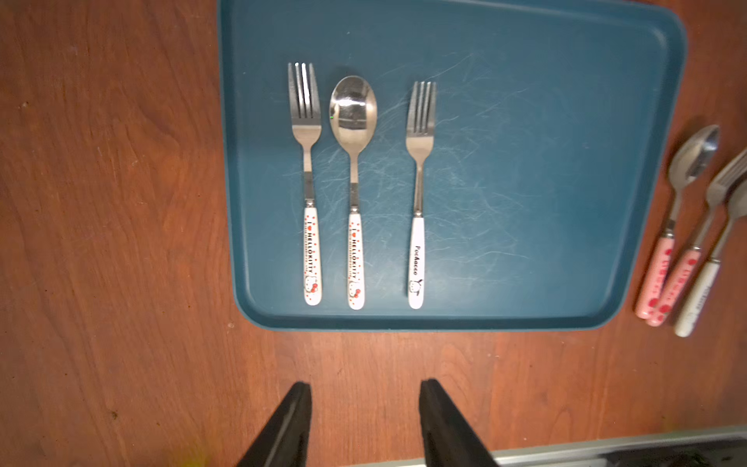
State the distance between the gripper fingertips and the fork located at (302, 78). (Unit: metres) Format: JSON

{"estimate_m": 0.204}

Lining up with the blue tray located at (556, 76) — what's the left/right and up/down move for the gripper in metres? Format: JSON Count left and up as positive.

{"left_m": -0.159, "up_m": 0.100}

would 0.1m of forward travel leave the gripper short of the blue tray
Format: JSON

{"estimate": true}

